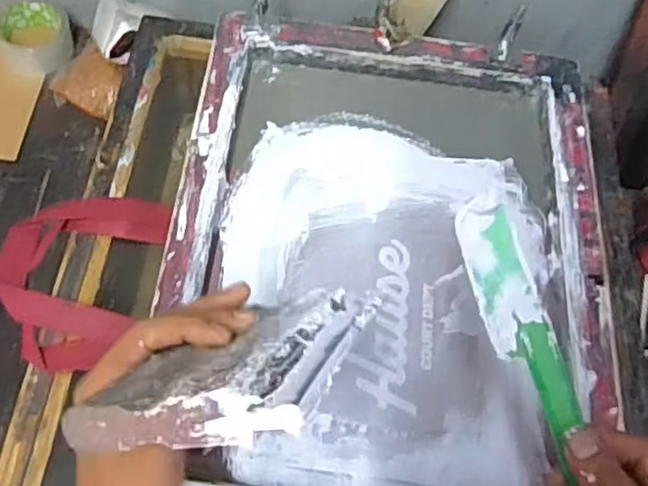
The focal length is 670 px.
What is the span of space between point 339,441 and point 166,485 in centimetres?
19.3

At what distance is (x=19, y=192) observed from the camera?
29.68 inches

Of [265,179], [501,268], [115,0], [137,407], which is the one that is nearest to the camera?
[137,407]

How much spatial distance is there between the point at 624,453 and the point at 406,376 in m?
0.21

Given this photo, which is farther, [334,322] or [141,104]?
[141,104]

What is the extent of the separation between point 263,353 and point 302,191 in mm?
309

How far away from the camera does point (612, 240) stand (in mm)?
636

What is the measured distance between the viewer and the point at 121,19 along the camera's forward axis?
0.74 metres

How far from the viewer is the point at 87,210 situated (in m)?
0.59

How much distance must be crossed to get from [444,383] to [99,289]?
0.977ft

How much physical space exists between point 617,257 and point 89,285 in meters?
0.47

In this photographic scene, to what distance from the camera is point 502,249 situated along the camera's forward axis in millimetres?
362

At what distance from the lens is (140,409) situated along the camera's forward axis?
29.5 centimetres

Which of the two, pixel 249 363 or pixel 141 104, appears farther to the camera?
pixel 141 104

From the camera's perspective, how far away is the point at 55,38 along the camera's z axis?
829mm

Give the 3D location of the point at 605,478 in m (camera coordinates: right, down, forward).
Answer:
(0.140, 0.116, 0.356)

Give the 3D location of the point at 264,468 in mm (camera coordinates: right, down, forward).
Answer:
(-46, 168, 524)

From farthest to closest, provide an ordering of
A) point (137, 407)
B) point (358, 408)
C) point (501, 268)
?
1. point (358, 408)
2. point (501, 268)
3. point (137, 407)

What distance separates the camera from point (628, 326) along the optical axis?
0.60 m

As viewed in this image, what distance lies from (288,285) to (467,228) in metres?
0.25

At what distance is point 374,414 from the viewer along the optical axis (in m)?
0.55

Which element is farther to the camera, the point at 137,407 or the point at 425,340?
the point at 425,340

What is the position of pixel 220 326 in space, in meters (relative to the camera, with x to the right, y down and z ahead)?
(-0.057, 0.045, 0.372)
